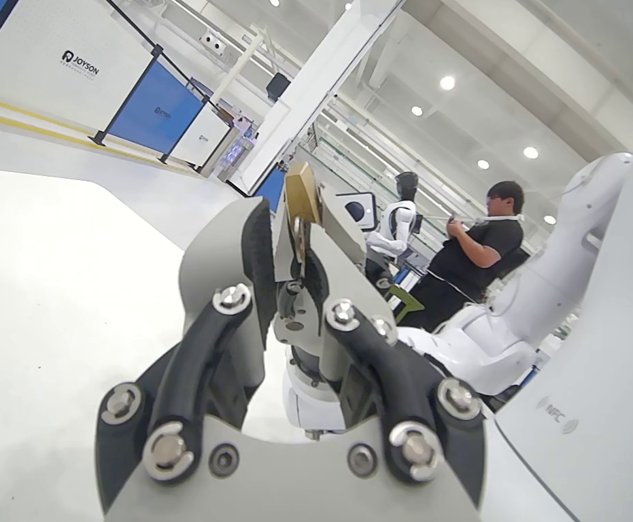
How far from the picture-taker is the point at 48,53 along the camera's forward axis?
2014mm

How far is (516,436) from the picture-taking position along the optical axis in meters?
0.260

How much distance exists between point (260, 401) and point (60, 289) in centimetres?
29.7

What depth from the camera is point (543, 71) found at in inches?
131.00

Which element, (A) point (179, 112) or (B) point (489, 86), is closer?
(A) point (179, 112)

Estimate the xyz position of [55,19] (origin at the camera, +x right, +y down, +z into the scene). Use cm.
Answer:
(-176.6, -162.3, 187.4)

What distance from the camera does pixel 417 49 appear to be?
4.475m

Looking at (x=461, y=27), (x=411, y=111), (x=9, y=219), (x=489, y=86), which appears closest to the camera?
(x=9, y=219)

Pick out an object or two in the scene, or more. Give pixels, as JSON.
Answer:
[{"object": "key", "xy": [302, 196]}]

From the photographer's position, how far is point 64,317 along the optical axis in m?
0.341

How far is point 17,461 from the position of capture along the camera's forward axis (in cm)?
21.0

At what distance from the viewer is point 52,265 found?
15.33 inches

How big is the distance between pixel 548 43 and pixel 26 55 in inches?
188.24

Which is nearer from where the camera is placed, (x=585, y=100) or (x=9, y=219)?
(x=9, y=219)

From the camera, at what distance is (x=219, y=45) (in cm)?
562.4

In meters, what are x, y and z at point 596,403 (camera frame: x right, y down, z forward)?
(0.191, 0.097, 0.223)

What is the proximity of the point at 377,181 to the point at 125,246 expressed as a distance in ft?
20.982

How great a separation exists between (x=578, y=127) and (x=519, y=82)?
99.4 cm
